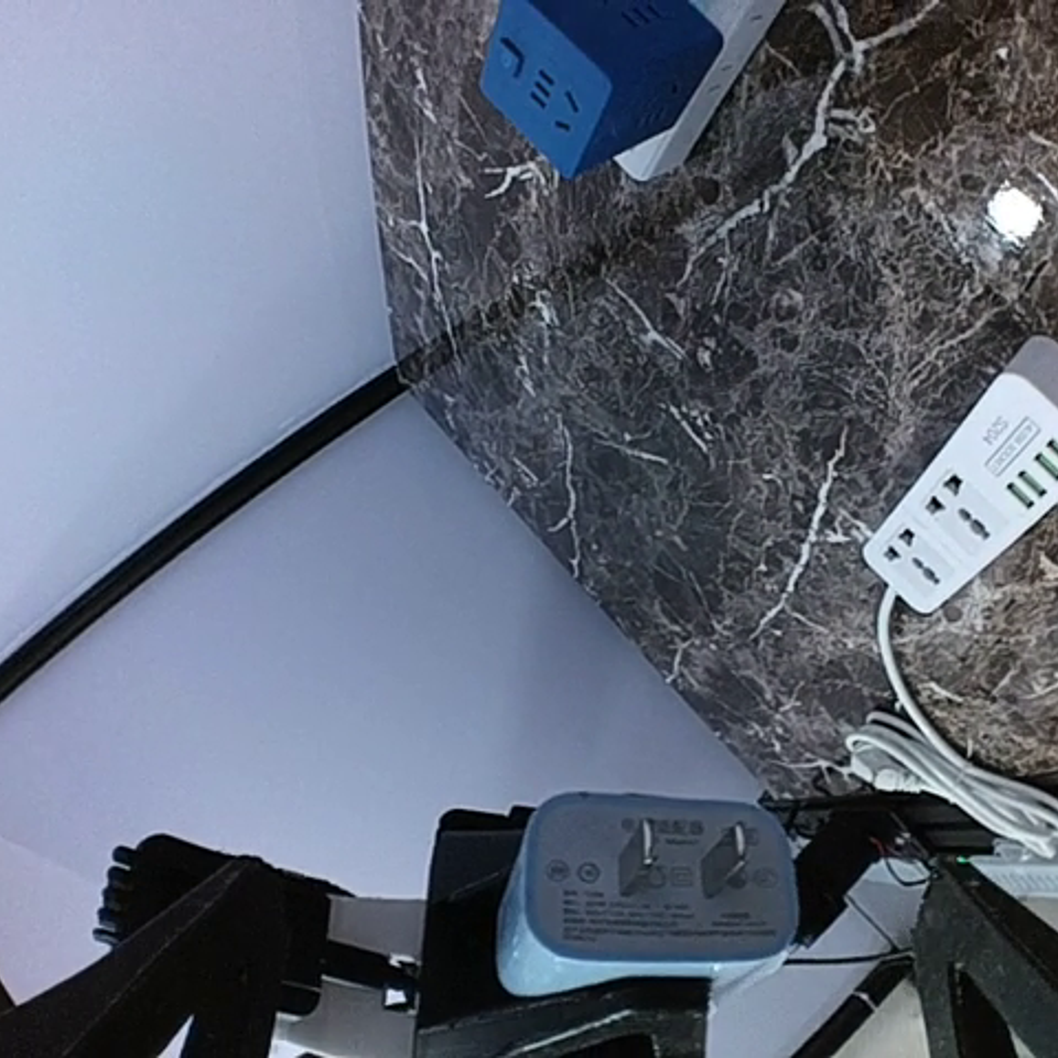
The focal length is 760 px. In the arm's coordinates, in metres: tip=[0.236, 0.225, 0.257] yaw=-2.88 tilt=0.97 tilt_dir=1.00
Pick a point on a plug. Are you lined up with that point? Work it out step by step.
Plug: pixel (629, 887)
Where the gripper would land if lowered vertically: (603, 913)
Gap right in the image ≈ -0.001 m
Gap up in the image ≈ -0.002 m
Image right, in the arm's axes = (cos(yaw), sin(yaw)) = (cos(-2.88), sin(-2.88)) = (-0.966, -0.259)
Image up, in the arm's axes = (-sin(yaw), cos(yaw)) = (0.259, -0.966)
Move = gap right * image right + gap up * image up = -0.001 * (-0.966, -0.259) + (-0.002) * (0.259, -0.966) = (0.000, 0.002) m
Target = tip + move = (0.236, 0.225) + (0.000, 0.002) = (0.236, 0.227) m
Distance to move = sqrt(0.000^2 + 0.002^2) = 0.002 m
Lined up (within 0.02 m)? 0.002 < 0.02, so yes
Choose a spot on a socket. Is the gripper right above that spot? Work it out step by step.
Socket: pixel (644, 166)
Where the gripper would land if lowered vertically: (603, 913)
Gap right in the image ≈ -0.208 m (measured parallel to the ground, though from here the point appears right of the landing spot)
Gap up in the image ≈ -0.081 m (measured parallel to the ground, though from here the point appears above the landing spot)
Image right, in the arm's axes = (cos(yaw), sin(yaw)) = (cos(-2.88), sin(-2.88)) = (-0.966, -0.259)
Image up, in the arm's axes = (-sin(yaw), cos(yaw)) = (0.259, -0.966)
Move = gap right * image right + gap up * image up = -0.208 * (-0.966, -0.259) + (-0.081) * (0.259, -0.966) = (0.180, 0.132) m
Target = tip + move = (0.236, 0.225) + (0.180, 0.132) = (0.416, 0.357) m
Distance to move = sqrt(0.180^2 + 0.132^2) = 0.223 m
Lined up (within 0.02 m)? 0.223 >= 0.02, so no
